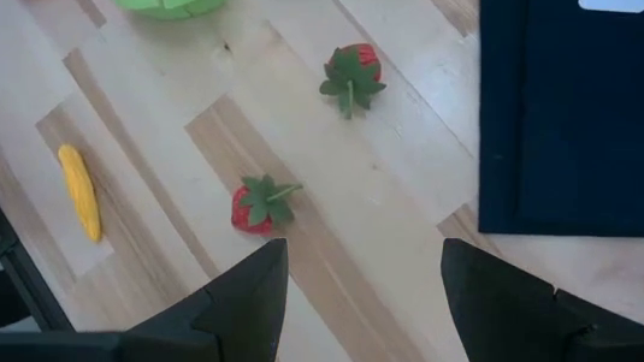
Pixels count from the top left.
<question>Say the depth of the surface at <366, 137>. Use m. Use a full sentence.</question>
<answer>Relative to the camera, the surface at <366, 137> sits at a depth of 0.248 metres.</answer>
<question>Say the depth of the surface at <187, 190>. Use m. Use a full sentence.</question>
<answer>From the viewpoint of this photo, the surface at <187, 190> is 0.262 metres away.</answer>
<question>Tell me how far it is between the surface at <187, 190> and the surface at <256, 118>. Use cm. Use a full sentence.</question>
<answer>Going straight from the surface at <187, 190> to the surface at <256, 118> covers 6.7 centimetres.</answer>
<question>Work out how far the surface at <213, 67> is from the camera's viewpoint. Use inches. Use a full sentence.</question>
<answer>The depth of the surface at <213, 67> is 10.5 inches.</answer>
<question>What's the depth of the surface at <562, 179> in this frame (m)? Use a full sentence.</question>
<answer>Along the camera's viewing axis, the surface at <562, 179> is 0.219 metres out.</answer>
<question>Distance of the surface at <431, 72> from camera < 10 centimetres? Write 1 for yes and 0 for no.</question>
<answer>0</answer>
